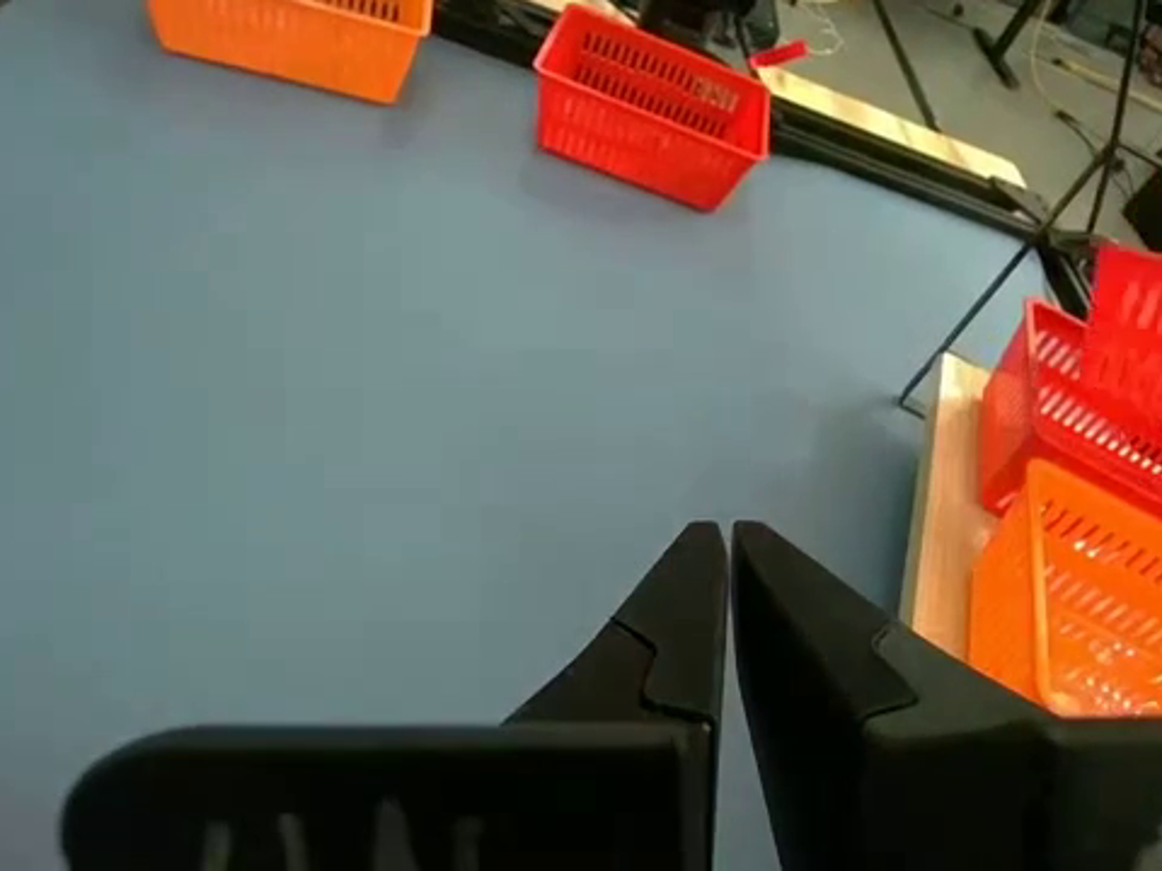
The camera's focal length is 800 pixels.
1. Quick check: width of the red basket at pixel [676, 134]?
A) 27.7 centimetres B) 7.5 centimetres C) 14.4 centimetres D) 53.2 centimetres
C
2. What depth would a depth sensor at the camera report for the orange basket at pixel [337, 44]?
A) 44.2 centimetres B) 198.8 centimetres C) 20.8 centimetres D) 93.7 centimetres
A
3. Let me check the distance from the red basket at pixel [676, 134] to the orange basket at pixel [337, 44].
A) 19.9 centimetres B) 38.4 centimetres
A
